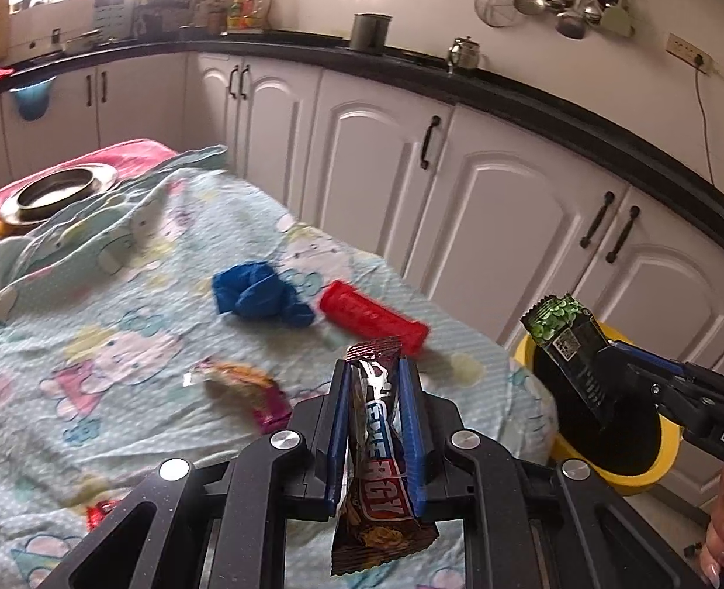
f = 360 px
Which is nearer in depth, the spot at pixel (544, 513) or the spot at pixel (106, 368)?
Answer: spot at pixel (544, 513)
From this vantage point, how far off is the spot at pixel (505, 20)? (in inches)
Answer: 34.7
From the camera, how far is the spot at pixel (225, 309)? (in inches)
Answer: 10.8
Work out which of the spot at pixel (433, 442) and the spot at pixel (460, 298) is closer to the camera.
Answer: spot at pixel (433, 442)
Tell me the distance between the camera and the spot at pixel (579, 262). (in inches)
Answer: 24.9
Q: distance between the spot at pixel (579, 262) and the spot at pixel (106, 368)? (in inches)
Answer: 30.2
